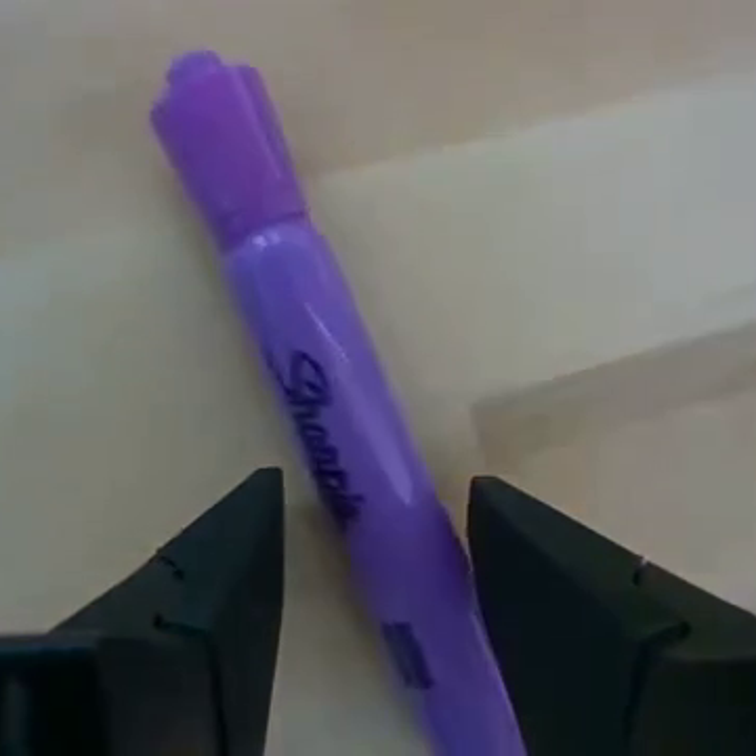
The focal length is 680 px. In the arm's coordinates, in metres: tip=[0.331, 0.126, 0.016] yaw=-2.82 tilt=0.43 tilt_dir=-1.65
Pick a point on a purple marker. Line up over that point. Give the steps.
Purple marker: at (313, 450)
Where the gripper would land: (385, 502)
Gap right in the image ≈ -0.013 m
Gap up in the image ≈ 0.009 m
Image right, in the arm's axes = (cos(yaw), sin(yaw)) = (cos(-2.82), sin(-2.82)) = (-0.949, -0.316)
Image up, in the arm's axes = (-sin(yaw), cos(yaw)) = (0.316, -0.949)
Move = gap right × image right + gap up × image up = -0.013 × (-0.949, -0.316) + 0.009 × (0.316, -0.949) = (0.015, -0.004) m
New position = tip + move = (0.331, 0.126) + (0.015, -0.004) = (0.346, 0.122) m
Distance to move = √(0.015² + (-0.004)²) = 0.016 m
Lined up before moving (within 0.02 m)? 0.016 < 0.02, so yes
